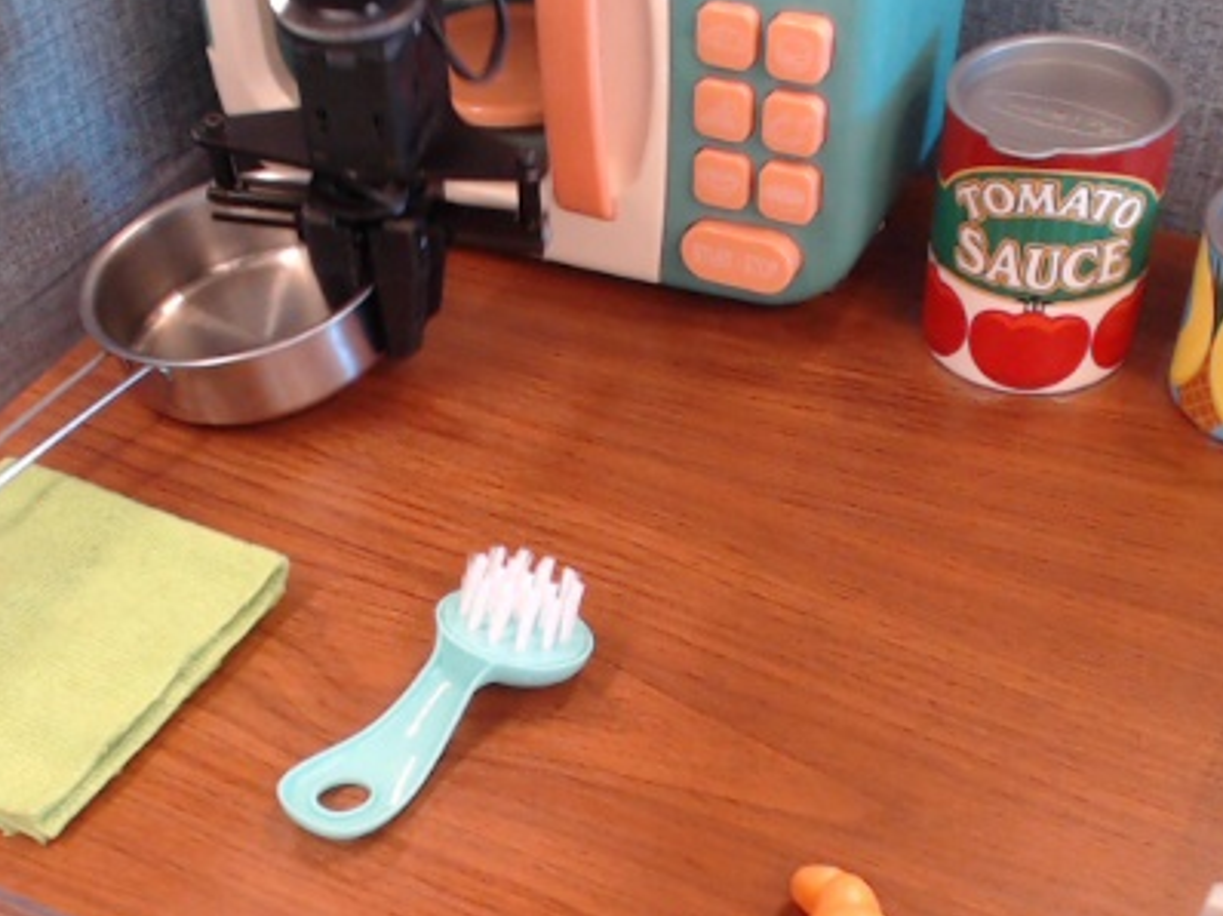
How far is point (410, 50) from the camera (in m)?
0.500
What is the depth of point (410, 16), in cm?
48.2
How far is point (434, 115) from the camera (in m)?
0.529
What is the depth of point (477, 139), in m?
0.521
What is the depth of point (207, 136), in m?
0.525
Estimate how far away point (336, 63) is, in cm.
49.1
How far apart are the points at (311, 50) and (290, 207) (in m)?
0.058
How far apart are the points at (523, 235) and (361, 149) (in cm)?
5.0
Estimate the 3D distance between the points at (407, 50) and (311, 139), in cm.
3.6
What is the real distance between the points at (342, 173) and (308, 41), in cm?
4.3
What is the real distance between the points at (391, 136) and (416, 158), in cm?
1.3
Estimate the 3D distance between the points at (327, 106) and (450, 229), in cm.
4.9
